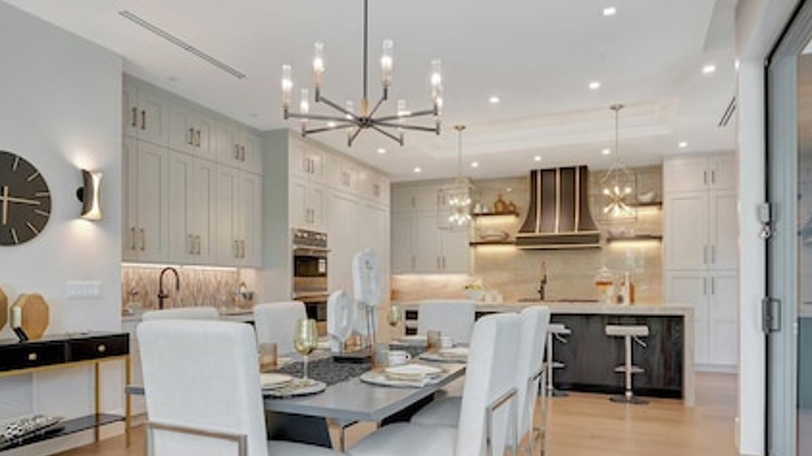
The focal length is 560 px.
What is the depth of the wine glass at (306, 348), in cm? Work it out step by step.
Endpoints: (306, 317), (306, 379)
True span ≈ 25.5 cm
Span in pixels = 379 - 317 = 62 px
Distance = focal length * true span / span in pixels = 560 * 25.5 / 62 = 230.3 cm
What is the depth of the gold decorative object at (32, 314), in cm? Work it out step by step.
Endpoints: (29, 292), (29, 341)
True span ≈ 29.9 cm
Span in pixels = 341 - 292 = 49 px
Distance = focal length * true span / span in pixels = 560 * 29.9 / 49 = 341.7 cm
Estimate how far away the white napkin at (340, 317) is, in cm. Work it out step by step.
Endpoints: (340, 290), (339, 345)
True span ≈ 28.8 cm
Span in pixels = sqrt((340 - 339)^2 + (345 - 290)^2) = 55 px
Distance = focal length * true span / span in pixels = 560 * 28.8 / 55 = 293.2 cm
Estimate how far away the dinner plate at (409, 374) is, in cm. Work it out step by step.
Endpoints: (385, 369), (440, 375)
True span ≈ 22.3 cm
Span in pixels = sqrt((440 - 385)^2 + (375 - 369)^2) = 55 px
Distance = focal length * true span / span in pixels = 560 * 22.3 / 55 = 227.1 cm
